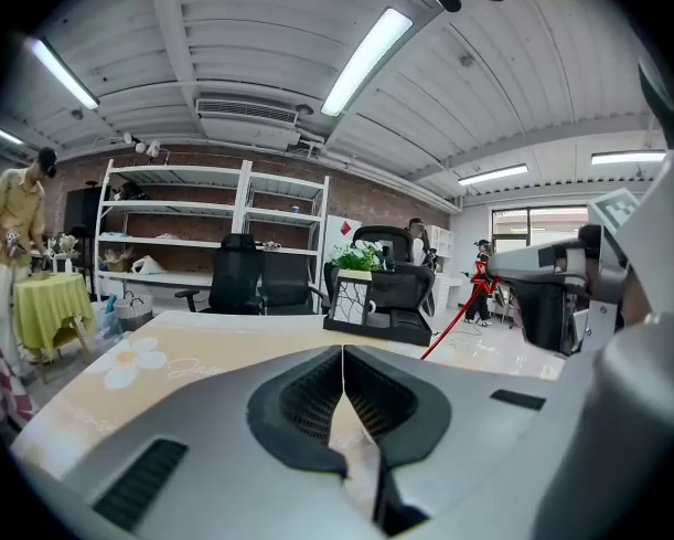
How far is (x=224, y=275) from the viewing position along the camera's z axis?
128.0 centimetres

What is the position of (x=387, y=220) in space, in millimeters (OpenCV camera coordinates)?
(985, -966, 3068)

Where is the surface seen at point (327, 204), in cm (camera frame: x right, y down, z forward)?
(-16.3, -105.0, 256.3)

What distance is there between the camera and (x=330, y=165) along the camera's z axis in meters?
2.360

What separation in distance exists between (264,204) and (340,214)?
1202 mm

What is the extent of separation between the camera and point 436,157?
2.204 metres

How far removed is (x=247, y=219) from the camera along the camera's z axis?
1.999m

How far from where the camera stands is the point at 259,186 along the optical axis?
193.2 cm

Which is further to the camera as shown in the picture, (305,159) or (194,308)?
(305,159)

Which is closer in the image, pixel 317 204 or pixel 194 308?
pixel 194 308

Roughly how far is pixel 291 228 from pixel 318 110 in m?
1.632

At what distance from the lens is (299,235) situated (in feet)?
7.879

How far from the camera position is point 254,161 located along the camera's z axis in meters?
2.053

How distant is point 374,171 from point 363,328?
2698 mm

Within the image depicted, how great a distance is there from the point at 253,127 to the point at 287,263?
1.790 meters

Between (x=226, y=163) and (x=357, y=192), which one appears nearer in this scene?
(x=226, y=163)

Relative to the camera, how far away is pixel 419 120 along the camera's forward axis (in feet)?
5.012

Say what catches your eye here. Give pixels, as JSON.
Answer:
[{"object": "stick", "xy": [451, 324]}]
